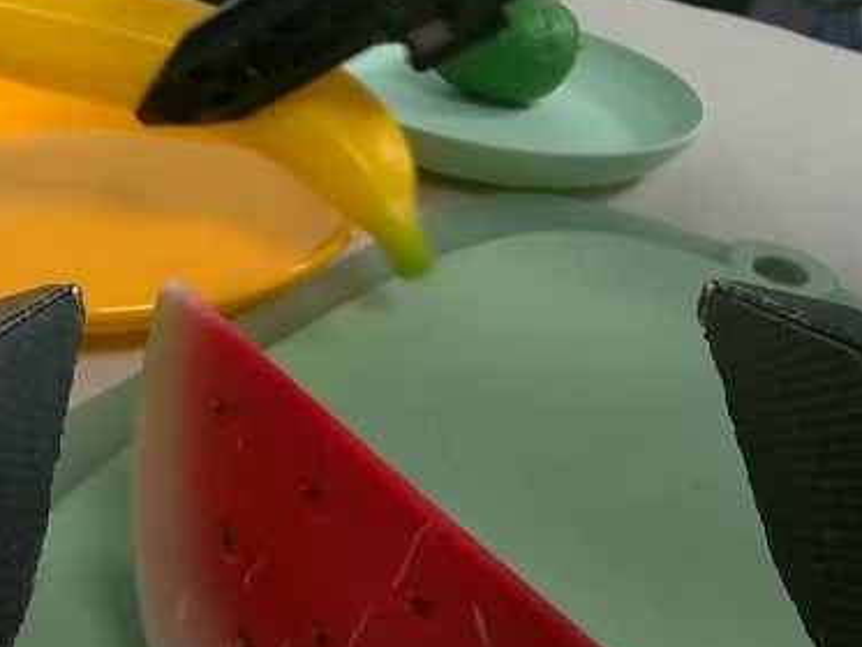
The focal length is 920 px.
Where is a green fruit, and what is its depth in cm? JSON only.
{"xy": [509, 70], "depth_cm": 40.1}
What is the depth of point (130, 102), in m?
0.262
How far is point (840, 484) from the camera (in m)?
0.076
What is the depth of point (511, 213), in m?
0.336
